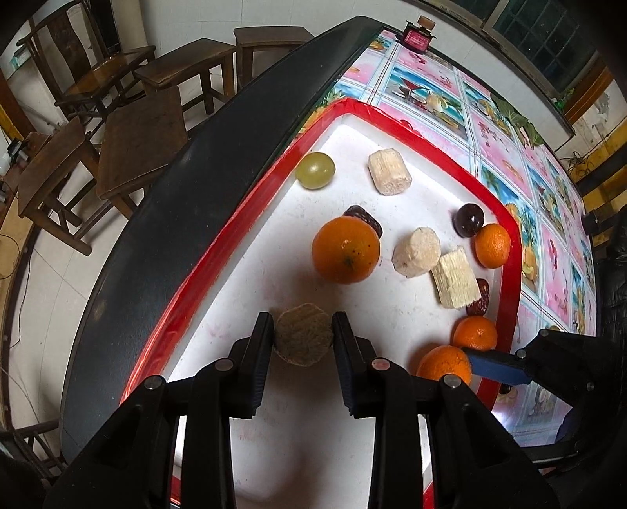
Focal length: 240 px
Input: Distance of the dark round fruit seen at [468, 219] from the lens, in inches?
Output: 6.1 in
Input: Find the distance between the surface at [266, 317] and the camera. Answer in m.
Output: 0.114 m
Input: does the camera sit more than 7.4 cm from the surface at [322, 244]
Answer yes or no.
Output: Yes
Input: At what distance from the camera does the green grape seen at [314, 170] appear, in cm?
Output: 14.6 cm
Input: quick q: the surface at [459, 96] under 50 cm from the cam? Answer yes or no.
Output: Yes
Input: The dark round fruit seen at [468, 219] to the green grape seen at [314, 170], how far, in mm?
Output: 125 mm
